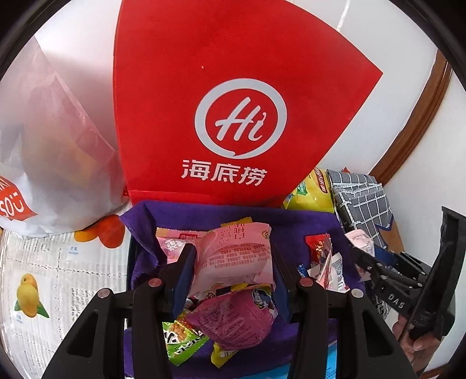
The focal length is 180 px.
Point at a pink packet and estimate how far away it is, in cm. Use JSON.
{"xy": [233, 254], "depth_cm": 10.2}
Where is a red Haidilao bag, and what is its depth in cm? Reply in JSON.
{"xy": [233, 96], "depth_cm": 12.5}
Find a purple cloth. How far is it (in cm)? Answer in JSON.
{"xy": [290, 225], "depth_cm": 27.5}
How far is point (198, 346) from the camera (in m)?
0.14
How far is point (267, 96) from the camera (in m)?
0.13
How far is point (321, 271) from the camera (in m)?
0.18
